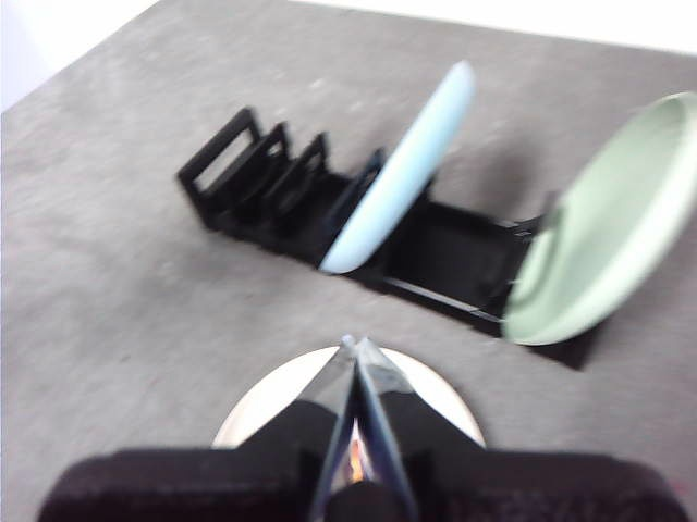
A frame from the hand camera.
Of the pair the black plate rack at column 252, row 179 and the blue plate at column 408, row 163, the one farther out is the black plate rack.
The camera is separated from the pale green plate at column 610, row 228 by 35.9 cm.
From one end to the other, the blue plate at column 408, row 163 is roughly 17.9 cm.
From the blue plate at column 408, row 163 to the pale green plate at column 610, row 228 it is 16.2 cm.
